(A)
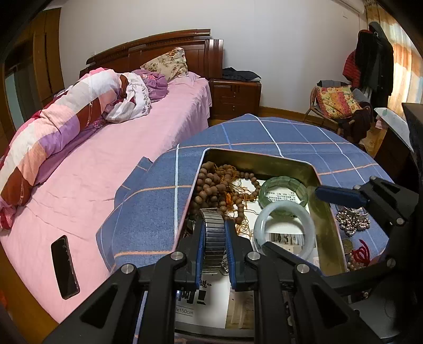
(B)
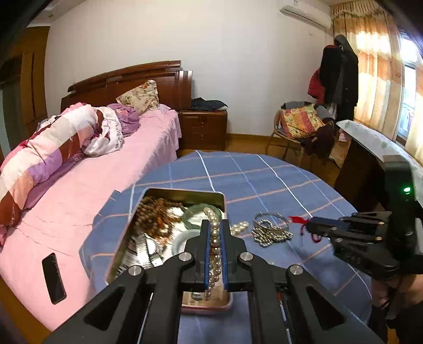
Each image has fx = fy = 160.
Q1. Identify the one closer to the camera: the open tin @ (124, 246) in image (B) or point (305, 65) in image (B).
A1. The open tin @ (124, 246) in image (B).

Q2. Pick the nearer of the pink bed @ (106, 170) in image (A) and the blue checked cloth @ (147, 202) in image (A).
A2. The blue checked cloth.

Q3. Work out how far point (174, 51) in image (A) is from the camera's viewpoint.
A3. Approximately 1.221 metres.

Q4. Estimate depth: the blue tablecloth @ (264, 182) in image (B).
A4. Approximately 0.395 metres.

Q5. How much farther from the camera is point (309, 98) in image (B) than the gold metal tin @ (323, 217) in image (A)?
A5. 1.730 metres.

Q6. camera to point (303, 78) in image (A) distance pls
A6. Approximately 1.534 metres.

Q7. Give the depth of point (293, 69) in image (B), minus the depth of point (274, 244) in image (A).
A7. 1.524 metres.

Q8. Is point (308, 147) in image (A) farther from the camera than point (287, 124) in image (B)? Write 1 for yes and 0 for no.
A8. 0

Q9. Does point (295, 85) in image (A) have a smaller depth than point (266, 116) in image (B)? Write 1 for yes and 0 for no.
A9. 1

